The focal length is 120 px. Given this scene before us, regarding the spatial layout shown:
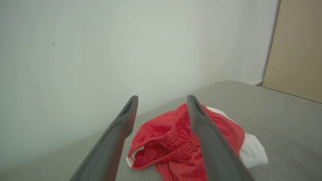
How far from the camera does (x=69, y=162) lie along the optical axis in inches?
9.86

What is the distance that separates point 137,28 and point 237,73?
0.820 metres

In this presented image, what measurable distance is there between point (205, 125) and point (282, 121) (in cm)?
38.3

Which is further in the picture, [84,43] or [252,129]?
[84,43]

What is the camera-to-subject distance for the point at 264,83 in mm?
1247

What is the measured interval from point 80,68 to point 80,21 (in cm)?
15.0

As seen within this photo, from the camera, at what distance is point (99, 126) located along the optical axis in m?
0.509

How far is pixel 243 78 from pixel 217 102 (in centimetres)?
77.5

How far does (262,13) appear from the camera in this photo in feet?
2.894

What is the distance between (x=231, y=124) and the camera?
0.629ft

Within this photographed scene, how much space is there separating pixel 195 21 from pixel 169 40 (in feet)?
0.586

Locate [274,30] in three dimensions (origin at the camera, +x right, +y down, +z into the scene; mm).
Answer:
(1039, -599, 1061)

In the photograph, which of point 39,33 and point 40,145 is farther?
point 40,145

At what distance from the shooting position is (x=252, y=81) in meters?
1.087

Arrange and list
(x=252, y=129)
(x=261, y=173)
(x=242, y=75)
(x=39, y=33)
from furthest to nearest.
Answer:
(x=242, y=75) → (x=39, y=33) → (x=252, y=129) → (x=261, y=173)

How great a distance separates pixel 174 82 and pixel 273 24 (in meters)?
1.133

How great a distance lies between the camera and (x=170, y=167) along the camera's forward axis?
0.197 meters

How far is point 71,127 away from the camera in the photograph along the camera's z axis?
17.98 inches

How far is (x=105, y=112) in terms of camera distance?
50.6 centimetres

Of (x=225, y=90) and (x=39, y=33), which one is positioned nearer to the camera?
(x=39, y=33)

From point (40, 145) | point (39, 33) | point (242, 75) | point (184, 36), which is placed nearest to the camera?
point (39, 33)

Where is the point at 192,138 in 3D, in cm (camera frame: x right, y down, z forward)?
(5.2, 7.0, 19.9)

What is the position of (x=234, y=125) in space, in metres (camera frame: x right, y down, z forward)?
(0.118, 0.047, 0.195)
